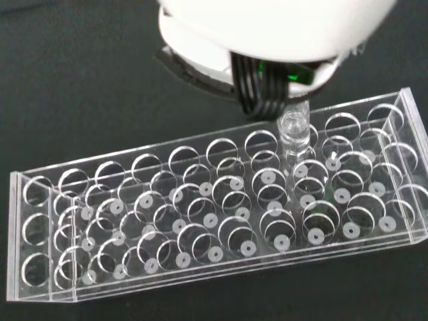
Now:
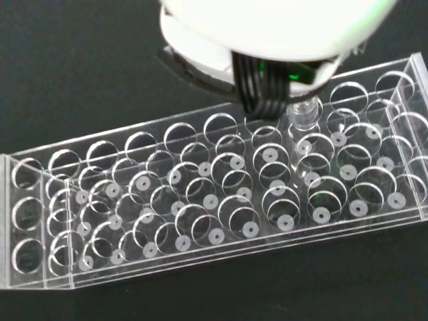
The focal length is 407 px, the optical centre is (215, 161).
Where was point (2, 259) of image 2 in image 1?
[12, 271]
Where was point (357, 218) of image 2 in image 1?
[349, 240]
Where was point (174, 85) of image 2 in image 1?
[179, 108]
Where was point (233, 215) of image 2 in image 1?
[231, 234]
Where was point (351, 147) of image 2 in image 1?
[344, 172]
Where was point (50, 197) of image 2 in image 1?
[58, 213]
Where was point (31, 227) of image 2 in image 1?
[40, 241]
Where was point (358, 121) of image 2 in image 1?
[351, 148]
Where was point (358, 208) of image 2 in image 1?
[350, 231]
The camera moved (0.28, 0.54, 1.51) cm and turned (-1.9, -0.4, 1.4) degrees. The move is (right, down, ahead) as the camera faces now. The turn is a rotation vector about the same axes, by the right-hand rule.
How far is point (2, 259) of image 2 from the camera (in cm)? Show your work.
Same point in image 1: (12, 271)
Lens distortion: small
Corrected for the turn = (12, 271) rotated by (1.9, 0.4, -1.4) degrees = (20, 261)
Parallax in x = 20 - 2 = 18 px
Pixels from centre = 20 - 215 = -195 px
Depth = (focal length × move right - pixels from centre × move ahead) / parallax = (407 × 0.28 - (-195) × 1.51) / 18 = (113.96 - (-294.45)) / 18 = 408.41 / 18 = 22.7 cm
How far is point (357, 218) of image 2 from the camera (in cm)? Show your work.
Same point in image 1: (349, 240)
Lens distortion: small
Corrected for the turn = (349, 240) rotated by (1.9, 0.4, -1.4) degrees = (353, 223)
Parallax in y = 223 - 218 = 5 px, too small to triangulate
Depth ≈ 26.3 cm
